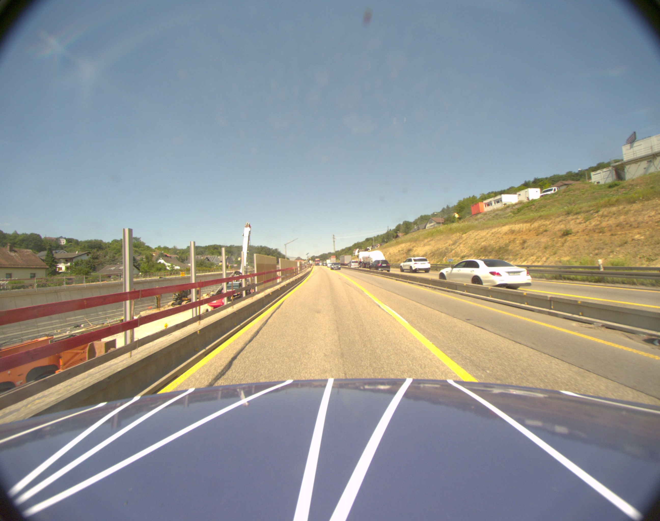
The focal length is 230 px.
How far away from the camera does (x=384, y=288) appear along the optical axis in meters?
13.3

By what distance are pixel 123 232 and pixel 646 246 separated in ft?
91.9

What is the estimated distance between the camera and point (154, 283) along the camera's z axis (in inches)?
1626

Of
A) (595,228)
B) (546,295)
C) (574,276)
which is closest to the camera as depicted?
(546,295)

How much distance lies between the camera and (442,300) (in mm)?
9190

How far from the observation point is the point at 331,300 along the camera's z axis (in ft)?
32.5

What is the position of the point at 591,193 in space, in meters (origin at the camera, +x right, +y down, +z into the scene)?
(36.96, -9.79, 32.90)

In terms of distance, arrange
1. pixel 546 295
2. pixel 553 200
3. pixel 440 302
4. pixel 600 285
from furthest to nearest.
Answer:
pixel 553 200 → pixel 600 285 → pixel 546 295 → pixel 440 302

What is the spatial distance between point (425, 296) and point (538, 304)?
13.9ft

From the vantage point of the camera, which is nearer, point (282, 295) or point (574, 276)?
point (282, 295)

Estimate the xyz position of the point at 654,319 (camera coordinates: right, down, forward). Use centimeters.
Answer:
(809, 141, 581)

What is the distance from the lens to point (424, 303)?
330 inches

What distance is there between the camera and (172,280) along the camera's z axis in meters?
46.2

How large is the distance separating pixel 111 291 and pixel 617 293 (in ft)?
160

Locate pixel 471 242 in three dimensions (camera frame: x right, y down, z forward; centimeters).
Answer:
(2047, -303, 3384)

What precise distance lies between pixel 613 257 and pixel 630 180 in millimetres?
27928

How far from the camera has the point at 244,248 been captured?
43.7 metres

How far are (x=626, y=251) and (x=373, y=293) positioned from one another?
17126 millimetres

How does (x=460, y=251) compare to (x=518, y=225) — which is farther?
(x=460, y=251)

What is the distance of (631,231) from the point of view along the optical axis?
15.9 meters

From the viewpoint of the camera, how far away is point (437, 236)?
49.6 m

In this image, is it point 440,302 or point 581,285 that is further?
point 581,285

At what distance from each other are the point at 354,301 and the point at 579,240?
21.3 meters
